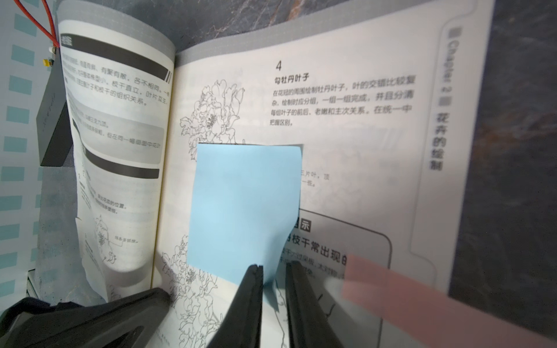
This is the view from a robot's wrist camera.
estimated depth of pixel <471, 180> ... 7 centimetres
pixel <232, 18> camera distance ... 14 centimetres
pixel <260, 112> camera range ... 11 centimetres
depth reading for pixel <391, 143> ... 8 centimetres
pixel <94, 52> z-depth ... 12 centimetres
